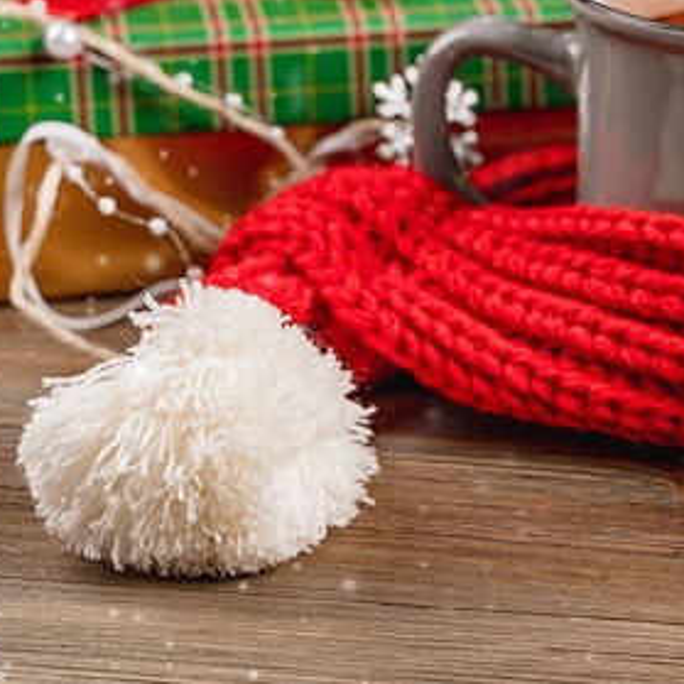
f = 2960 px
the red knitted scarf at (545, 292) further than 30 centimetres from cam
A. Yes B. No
A
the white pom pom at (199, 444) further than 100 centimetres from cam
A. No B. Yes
A
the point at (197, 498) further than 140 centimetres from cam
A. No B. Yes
A
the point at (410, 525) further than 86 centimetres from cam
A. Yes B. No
B
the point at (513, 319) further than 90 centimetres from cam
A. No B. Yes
A
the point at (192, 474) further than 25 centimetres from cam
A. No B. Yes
B
